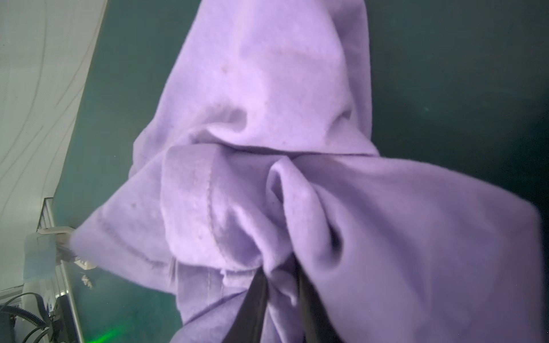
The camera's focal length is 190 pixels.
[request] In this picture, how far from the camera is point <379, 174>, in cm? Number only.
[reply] 8.3
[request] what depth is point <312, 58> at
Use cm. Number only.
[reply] 8.4
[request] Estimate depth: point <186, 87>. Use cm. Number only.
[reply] 13.0
